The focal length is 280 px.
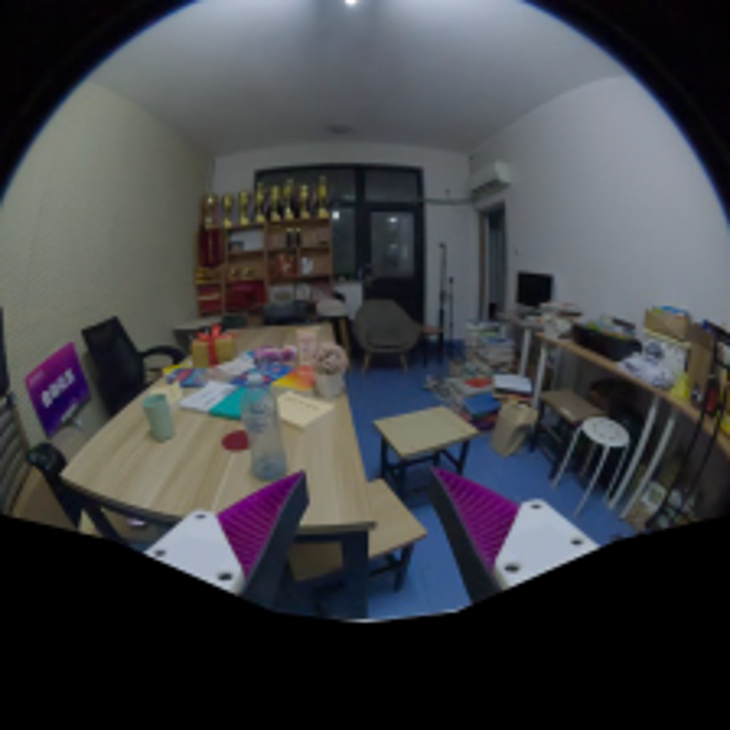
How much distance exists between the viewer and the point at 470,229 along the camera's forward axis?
3680 millimetres

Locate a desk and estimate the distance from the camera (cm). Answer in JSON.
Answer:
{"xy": [588, 356], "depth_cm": 124.9}

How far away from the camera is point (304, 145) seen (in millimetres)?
2998

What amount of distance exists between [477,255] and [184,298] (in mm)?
4083

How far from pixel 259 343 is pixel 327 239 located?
2274 mm

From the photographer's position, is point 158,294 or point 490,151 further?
point 490,151

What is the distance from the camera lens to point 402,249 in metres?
3.703

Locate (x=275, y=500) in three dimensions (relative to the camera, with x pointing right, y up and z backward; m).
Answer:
(-0.041, -0.061, -0.112)

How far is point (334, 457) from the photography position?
602mm

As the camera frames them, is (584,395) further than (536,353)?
No

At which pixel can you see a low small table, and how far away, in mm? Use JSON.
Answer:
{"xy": [425, 428], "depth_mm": 1269}

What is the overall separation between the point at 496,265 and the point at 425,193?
1.449 meters

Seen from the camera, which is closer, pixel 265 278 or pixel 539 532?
pixel 539 532

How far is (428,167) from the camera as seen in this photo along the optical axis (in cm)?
330.3

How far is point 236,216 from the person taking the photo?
10.247 feet

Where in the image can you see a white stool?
(604, 441)

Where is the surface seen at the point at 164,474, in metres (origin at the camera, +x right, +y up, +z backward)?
(-0.448, -0.246, -0.473)

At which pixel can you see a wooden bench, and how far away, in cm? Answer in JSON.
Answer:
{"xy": [389, 516], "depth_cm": 83.0}

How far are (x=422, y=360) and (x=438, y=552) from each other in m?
2.854

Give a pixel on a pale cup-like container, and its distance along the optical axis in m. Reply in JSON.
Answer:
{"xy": [158, 415], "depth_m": 0.570}

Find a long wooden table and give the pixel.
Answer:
(131, 467)

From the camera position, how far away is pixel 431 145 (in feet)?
9.965

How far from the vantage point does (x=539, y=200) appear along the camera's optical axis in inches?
79.84
